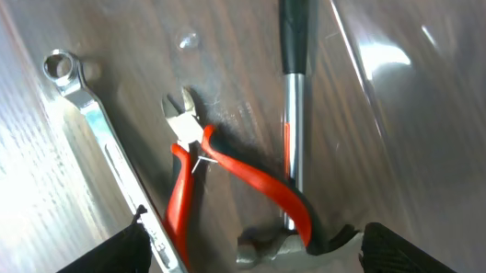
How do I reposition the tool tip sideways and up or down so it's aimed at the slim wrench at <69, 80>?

Left by 9.2 centimeters, then up by 3.6 centimeters

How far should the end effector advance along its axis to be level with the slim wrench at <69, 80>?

7.4 centimeters

